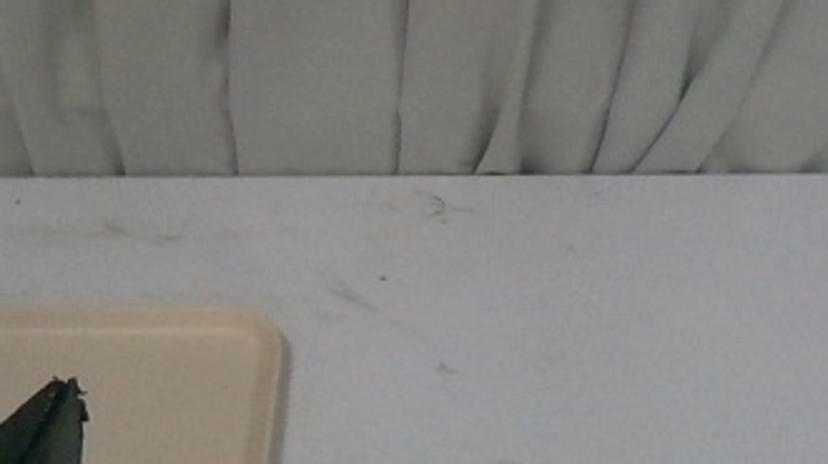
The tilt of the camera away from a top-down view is 55 deg.
